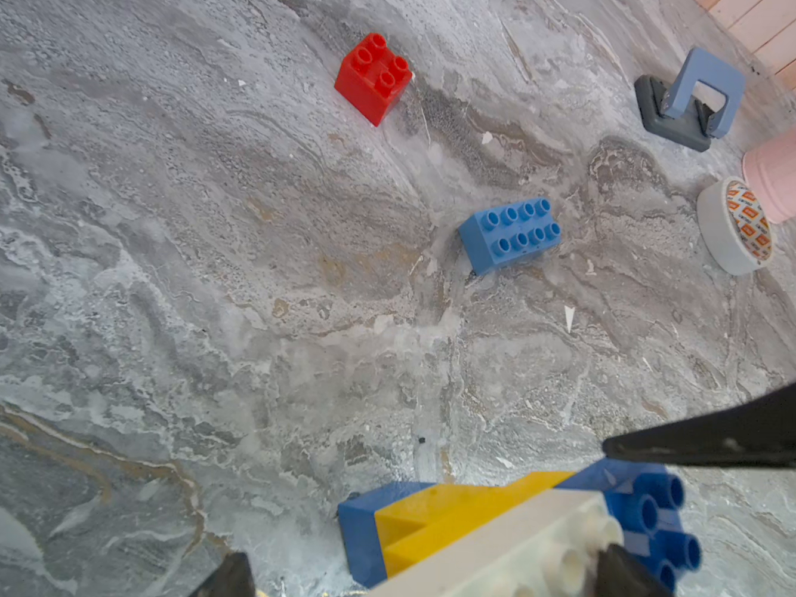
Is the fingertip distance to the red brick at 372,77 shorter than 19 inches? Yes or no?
yes

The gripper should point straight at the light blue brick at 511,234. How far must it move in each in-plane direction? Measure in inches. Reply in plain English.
The move is 2.1 inches right and 1.1 inches up.

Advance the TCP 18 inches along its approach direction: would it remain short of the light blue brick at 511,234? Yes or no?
no

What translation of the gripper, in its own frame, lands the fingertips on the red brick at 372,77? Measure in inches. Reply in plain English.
The fingertips will meet the red brick at 372,77 after a gripper-frame move of 1.2 inches left, 4.2 inches up and 7.8 inches forward.

